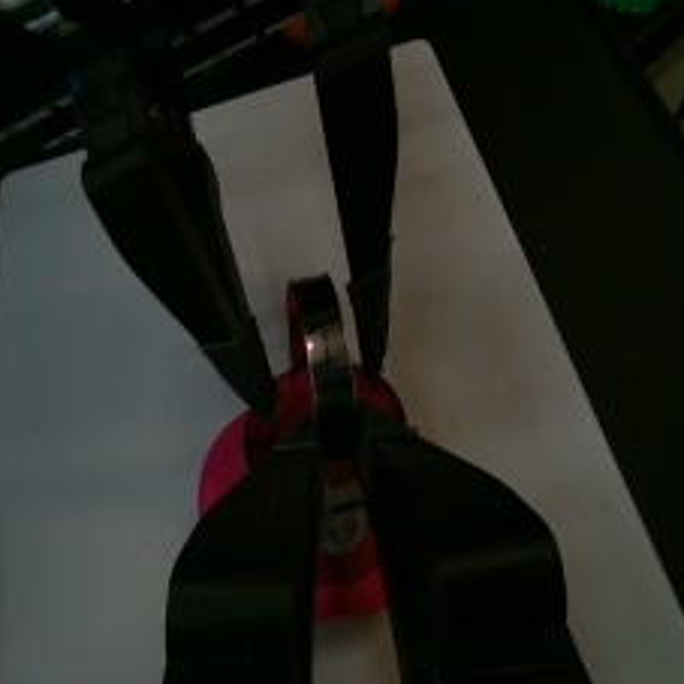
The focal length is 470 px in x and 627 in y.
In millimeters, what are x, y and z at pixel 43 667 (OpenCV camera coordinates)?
(-116, 95, 177)

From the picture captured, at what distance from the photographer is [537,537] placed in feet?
0.247

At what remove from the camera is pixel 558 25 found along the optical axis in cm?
29.9

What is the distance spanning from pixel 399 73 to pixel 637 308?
0.541 feet

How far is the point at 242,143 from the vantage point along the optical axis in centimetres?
27.2

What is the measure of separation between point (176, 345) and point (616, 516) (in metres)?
0.201

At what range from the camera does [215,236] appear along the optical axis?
0.146 m

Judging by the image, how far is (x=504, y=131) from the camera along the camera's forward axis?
26.8 cm

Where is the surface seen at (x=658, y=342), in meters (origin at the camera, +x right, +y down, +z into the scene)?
(0.145, 0.000, 0.216)

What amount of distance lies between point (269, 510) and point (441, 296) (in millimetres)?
161

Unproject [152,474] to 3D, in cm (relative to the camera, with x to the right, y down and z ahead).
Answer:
(-8.3, 4.4, 20.3)

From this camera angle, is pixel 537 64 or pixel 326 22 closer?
pixel 326 22

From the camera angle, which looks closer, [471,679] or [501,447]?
[471,679]

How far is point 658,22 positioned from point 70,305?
1.898 feet

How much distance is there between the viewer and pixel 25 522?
0.197m

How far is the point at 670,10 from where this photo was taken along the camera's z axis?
49.5cm

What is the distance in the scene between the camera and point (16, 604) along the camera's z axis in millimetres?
185

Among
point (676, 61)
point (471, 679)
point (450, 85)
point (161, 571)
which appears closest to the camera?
point (471, 679)

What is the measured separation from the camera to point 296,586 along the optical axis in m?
0.073

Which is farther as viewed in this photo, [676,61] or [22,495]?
[676,61]

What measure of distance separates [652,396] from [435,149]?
14.2cm

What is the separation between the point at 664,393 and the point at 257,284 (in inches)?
7.48

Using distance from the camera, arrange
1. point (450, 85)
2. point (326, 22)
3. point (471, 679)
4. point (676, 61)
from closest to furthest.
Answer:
point (471, 679) → point (326, 22) → point (450, 85) → point (676, 61)
